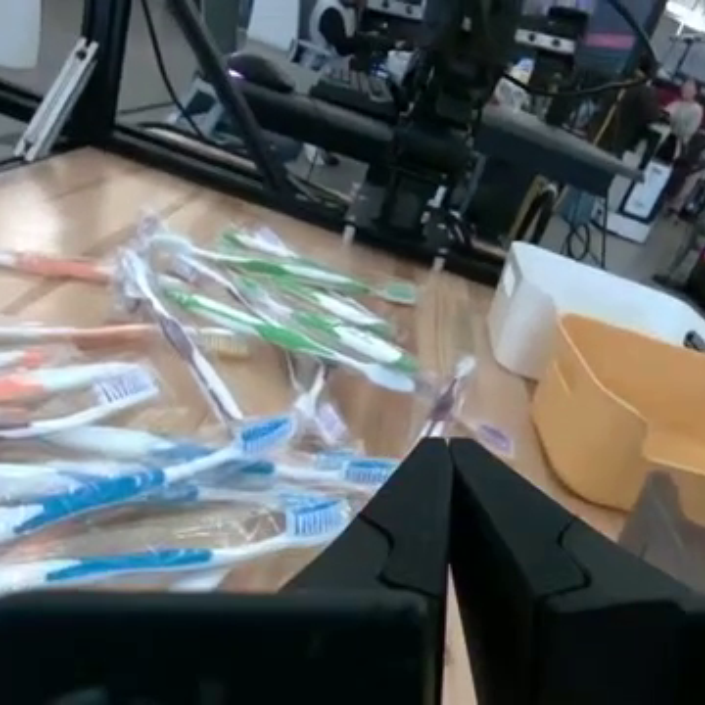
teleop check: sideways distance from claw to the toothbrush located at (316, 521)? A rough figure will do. 4 cm left.
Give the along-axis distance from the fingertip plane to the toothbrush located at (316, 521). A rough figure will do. Roughly 16 cm ahead of the tips.
